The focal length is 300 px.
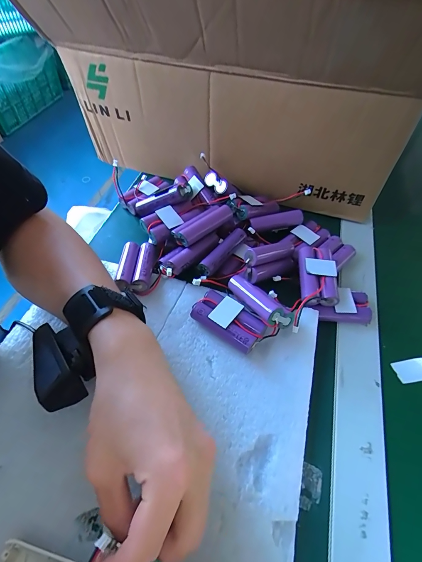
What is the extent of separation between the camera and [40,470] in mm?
219

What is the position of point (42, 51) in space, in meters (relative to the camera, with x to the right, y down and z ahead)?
(-1.053, -1.433, 1.849)

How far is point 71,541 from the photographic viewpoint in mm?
198

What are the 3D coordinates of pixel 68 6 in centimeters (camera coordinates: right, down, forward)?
(-13.0, -25.1, 27.2)

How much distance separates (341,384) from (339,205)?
0.747 ft

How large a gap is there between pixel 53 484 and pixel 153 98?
0.383 m

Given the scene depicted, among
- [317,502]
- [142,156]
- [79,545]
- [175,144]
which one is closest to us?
[79,545]

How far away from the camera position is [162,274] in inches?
12.68

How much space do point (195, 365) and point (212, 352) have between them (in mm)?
20

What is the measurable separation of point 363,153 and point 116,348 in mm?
387

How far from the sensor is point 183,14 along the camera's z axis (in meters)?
0.251

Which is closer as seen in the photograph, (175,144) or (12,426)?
(12,426)

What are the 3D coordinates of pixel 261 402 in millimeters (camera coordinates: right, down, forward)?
(42, 102, 248)

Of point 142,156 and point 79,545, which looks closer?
point 79,545

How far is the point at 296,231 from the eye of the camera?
0.360 meters

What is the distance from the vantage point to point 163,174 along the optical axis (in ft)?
1.407

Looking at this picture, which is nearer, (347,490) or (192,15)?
(347,490)

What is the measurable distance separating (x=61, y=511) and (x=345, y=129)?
0.451m

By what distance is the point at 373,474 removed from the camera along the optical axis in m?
0.232

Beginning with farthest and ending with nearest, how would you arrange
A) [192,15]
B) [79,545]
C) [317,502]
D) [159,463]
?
[192,15], [317,502], [79,545], [159,463]

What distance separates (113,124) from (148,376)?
0.348m

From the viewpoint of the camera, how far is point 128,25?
274 mm

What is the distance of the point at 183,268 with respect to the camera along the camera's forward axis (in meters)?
0.314
